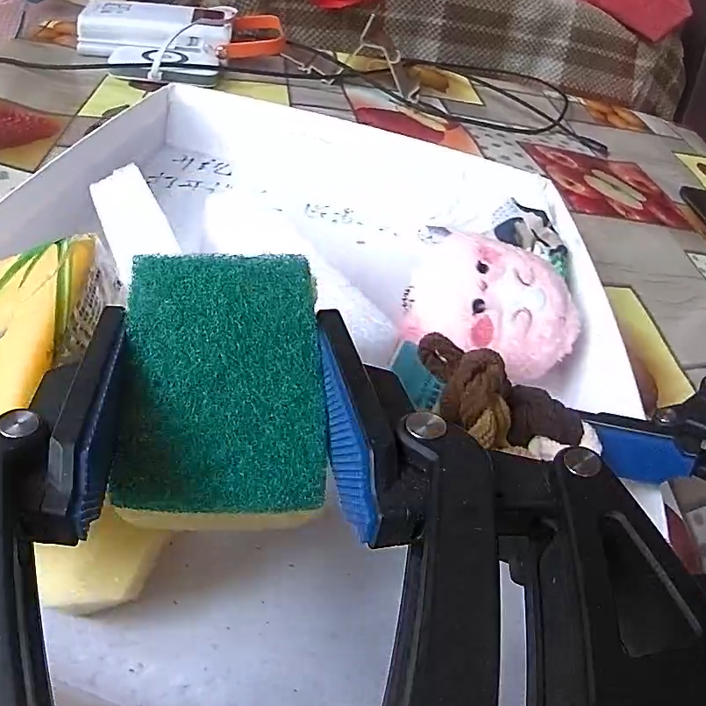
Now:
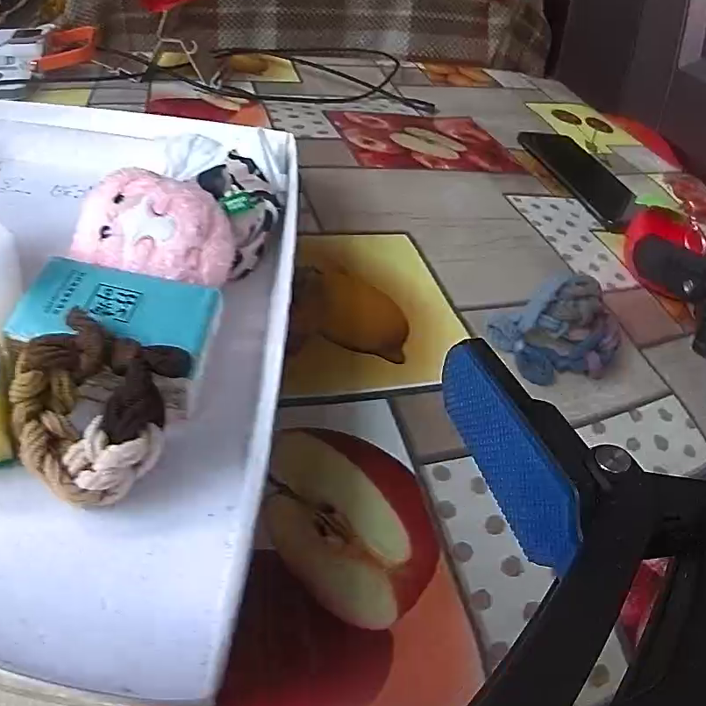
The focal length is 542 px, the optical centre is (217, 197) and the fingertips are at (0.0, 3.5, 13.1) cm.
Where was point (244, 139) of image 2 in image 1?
[517, 185]
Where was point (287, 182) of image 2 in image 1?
[563, 234]
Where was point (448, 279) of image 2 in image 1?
[671, 337]
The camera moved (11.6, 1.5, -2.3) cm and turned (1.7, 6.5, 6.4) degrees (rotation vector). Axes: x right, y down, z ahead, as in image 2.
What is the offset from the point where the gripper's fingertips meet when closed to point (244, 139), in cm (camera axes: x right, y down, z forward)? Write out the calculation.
In image 1: (517, 185)
Lens distortion: too large to triangulate
Depth ≈ 30.6 cm
Right of the camera = (x - centre x) * depth / focal length = (244 - 217) * 30.6 / 542 = 1.5 cm
Down from the camera = (y - centre y) * depth / focal length = (139 - 197) * 30.6 / 542 = -3.3 cm
Offset = (right, down, depth) - fingertips = (1.5, -3.3, 30.6) - (0.0, 3.5, 13.1) = (1.5, -6.8, 17.5) cm
Is that point where the fingertips would close? no
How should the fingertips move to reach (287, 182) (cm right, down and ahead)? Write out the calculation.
In image 1: (563, 234)
Lens distortion: too large to triangulate
Depth ≈ 28.7 cm
Right of the camera = (x - centre x) * depth / focal length = (287 - 217) * 28.7 / 542 = 3.7 cm
Down from the camera = (y - centre y) * depth / focal length = (182 - 197) * 28.7 / 542 = -0.8 cm
Offset = (right, down, depth) - fingertips = (3.7, -0.8, 28.7) - (0.0, 3.5, 13.1) = (3.7, -4.3, 15.6) cm
Is that point where the fingertips would close? no
